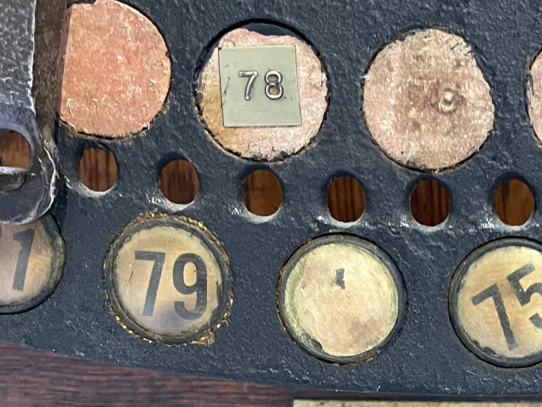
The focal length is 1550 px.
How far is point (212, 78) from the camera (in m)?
0.292
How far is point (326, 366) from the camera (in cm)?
30.1
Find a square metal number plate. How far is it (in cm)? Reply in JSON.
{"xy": [258, 87], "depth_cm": 29.2}
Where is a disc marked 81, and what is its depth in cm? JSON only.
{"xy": [0, 259], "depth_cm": 30.3}
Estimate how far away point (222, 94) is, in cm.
29.2
